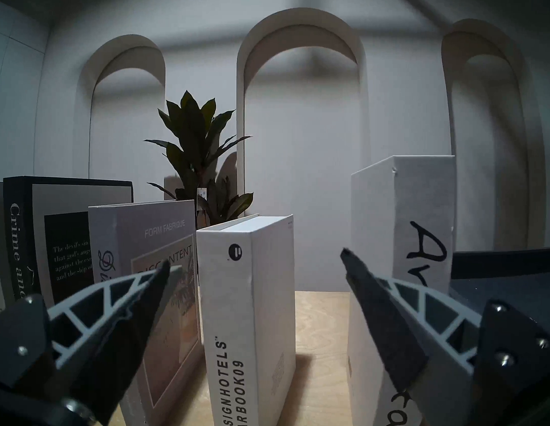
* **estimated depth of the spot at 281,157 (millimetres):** 1662
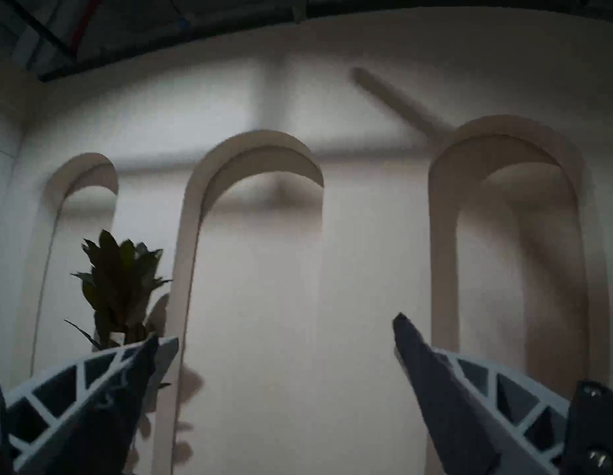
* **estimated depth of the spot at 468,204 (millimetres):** 1639
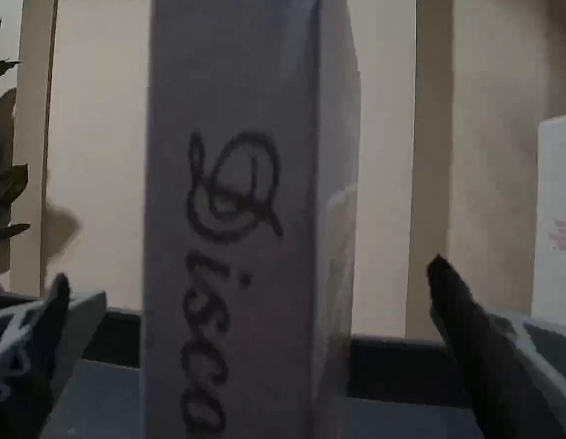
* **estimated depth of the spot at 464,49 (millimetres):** 1541
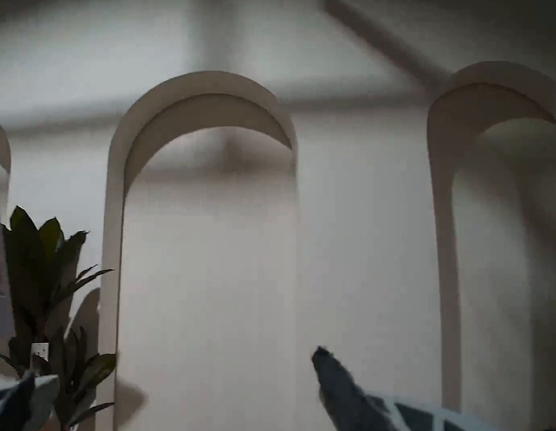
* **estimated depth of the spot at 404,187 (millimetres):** 1581
